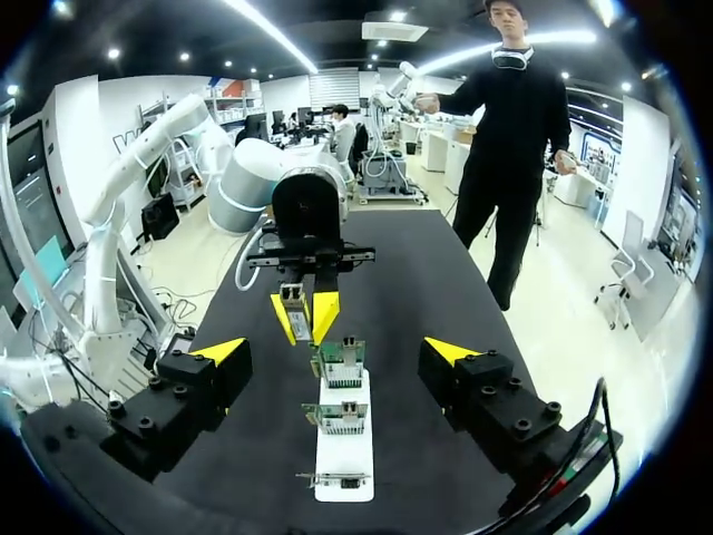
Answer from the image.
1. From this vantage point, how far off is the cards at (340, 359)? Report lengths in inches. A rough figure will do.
It's 11 in away.
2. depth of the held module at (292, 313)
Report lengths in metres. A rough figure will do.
The depth is 0.15 m.
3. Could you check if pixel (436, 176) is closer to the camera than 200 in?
yes
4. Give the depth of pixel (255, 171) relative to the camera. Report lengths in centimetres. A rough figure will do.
Close to 33 cm.
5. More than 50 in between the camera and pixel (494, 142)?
no
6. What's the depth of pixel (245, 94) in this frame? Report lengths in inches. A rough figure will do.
The depth is 195 in.
